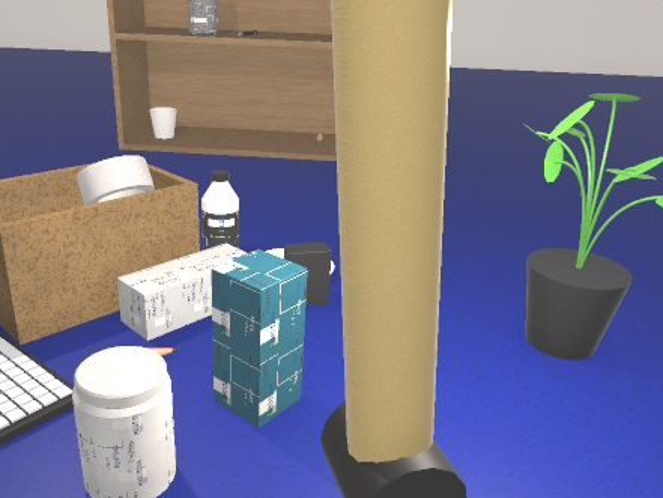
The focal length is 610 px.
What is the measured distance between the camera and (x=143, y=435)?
0.529m

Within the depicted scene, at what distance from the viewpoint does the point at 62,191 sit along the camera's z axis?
96.2 cm

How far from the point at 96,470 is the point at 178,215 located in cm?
46.2

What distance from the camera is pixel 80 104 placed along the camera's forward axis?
7.628 feet

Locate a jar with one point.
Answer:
(125, 425)

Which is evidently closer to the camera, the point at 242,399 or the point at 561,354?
the point at 242,399

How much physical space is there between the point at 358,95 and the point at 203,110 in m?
1.782

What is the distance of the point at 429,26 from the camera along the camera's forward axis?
0.891 feet

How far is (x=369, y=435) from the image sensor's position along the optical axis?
1.218 ft

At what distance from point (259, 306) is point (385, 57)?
0.383 metres

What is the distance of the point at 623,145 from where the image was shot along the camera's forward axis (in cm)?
213.4

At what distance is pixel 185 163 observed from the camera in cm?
164.6

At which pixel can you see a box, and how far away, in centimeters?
[257, 334], 62.9 centimeters

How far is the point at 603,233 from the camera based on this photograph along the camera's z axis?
1.325 metres

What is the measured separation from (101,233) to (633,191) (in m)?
1.363

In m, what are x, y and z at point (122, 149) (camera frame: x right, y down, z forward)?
(-0.613, -0.291, 1.741)

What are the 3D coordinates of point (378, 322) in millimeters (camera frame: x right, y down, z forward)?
(25, 40, 333)
